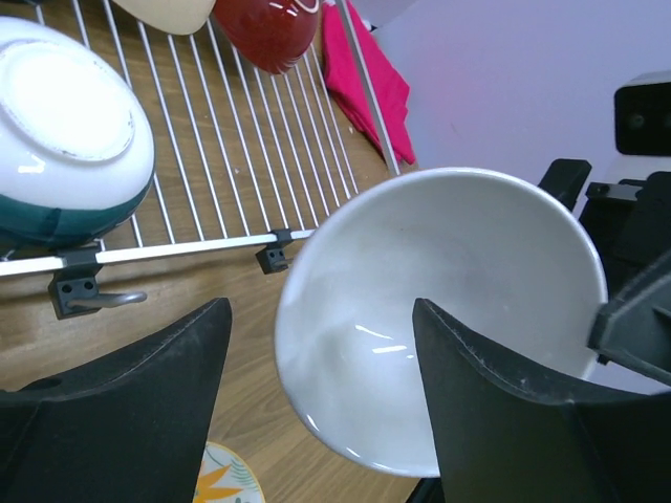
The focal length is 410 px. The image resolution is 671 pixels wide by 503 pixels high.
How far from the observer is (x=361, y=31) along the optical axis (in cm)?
68.6

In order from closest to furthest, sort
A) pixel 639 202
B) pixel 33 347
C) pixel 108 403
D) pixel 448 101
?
pixel 108 403
pixel 639 202
pixel 33 347
pixel 448 101

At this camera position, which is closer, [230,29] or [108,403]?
[108,403]

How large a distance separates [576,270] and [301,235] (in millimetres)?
235

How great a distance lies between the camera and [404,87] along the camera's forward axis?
31.12 inches

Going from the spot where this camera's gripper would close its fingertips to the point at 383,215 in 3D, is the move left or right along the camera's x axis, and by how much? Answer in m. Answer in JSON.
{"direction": "right", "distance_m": 0.022}

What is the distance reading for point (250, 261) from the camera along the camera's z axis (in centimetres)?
38.7

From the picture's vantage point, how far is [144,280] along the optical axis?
0.985ft

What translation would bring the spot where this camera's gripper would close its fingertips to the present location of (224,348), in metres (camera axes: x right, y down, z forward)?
(-0.033, 0.013, -0.008)

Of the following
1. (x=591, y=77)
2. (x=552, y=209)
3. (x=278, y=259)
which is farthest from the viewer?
(x=591, y=77)

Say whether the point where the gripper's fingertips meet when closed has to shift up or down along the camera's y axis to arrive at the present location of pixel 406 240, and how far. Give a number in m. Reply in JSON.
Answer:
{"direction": "up", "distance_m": 0.025}

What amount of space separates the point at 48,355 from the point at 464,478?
25.1cm

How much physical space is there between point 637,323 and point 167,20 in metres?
0.356

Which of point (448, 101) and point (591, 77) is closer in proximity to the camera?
point (591, 77)

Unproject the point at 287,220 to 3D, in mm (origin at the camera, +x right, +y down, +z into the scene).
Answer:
(-55, -39, 446)

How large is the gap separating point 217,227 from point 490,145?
0.587 meters

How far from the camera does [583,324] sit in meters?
0.146

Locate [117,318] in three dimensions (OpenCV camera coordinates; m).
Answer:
(-0.150, 0.042, 0.278)

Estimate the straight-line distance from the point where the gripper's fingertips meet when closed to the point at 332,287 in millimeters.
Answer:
9

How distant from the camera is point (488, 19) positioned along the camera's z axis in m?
0.736

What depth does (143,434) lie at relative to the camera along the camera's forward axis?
0.271 ft

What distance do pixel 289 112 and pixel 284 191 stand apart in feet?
0.380

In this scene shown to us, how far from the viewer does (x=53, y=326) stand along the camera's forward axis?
24.7 centimetres

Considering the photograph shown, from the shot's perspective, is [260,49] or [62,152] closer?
[62,152]

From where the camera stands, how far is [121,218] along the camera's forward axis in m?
0.212

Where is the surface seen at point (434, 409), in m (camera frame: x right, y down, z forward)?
(0.027, 0.043, 0.115)

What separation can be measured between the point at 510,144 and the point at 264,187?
1.704ft
